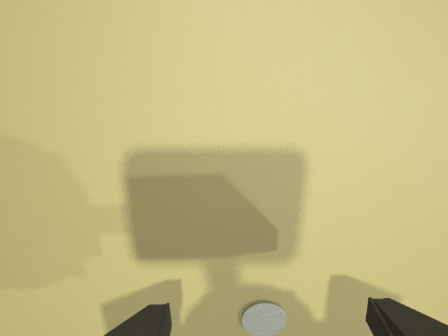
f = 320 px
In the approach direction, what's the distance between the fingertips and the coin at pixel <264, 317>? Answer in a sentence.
To be level with the coin at pixel <264, 317>, the gripper must still advance 3.1 cm.
